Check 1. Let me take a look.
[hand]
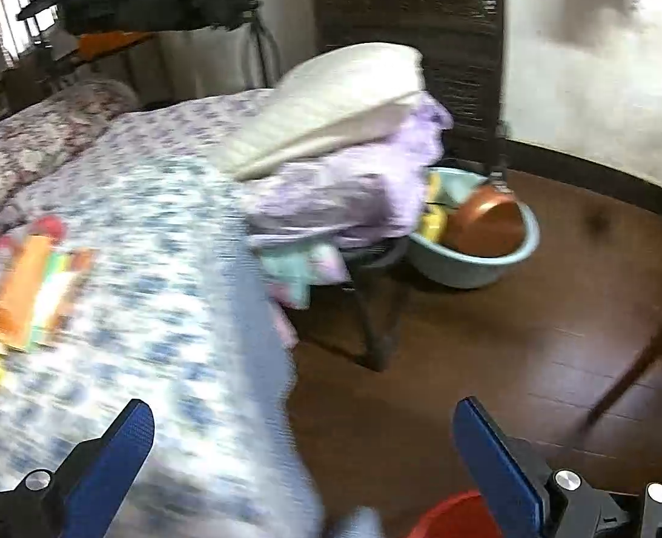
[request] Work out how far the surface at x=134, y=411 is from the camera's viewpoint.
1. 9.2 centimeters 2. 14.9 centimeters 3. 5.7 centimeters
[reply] 1
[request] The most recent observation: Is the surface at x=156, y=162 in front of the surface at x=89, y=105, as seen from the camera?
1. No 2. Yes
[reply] 2
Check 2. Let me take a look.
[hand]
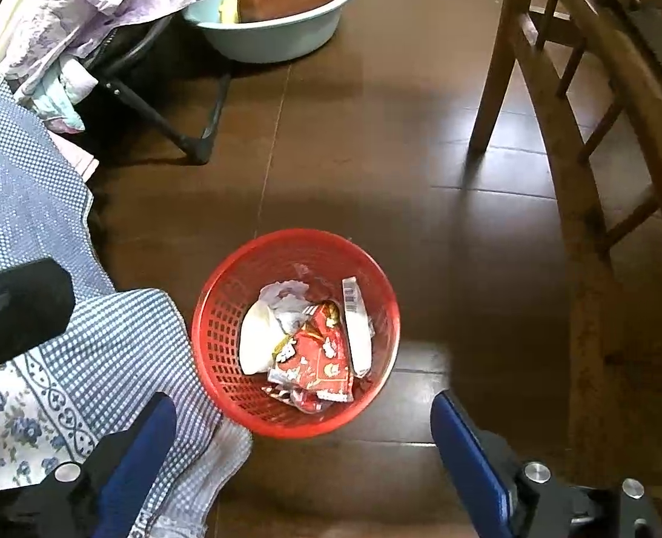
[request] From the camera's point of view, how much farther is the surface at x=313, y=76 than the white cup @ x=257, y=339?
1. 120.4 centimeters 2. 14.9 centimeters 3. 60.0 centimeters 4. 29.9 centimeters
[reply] 4
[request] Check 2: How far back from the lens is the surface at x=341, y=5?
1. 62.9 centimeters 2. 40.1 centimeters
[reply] 1
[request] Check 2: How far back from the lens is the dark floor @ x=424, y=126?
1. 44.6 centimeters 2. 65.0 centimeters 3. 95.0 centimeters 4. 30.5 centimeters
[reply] 2
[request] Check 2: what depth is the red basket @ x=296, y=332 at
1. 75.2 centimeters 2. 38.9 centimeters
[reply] 2
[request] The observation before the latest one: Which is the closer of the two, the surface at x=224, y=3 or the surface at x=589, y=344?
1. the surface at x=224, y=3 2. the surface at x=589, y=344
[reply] 2
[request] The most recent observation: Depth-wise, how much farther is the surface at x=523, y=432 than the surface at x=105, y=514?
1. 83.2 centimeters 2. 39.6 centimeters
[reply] 2
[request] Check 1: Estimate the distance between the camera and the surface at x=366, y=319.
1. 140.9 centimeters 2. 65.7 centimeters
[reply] 2
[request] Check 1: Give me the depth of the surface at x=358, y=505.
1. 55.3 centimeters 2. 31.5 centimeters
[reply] 1
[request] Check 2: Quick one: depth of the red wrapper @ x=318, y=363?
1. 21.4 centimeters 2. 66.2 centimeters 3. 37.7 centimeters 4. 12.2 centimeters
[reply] 3
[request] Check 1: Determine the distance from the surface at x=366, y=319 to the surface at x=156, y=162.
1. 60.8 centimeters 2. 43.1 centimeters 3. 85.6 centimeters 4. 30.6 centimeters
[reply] 2
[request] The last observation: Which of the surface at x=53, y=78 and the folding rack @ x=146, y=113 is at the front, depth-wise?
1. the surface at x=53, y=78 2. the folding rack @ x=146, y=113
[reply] 1
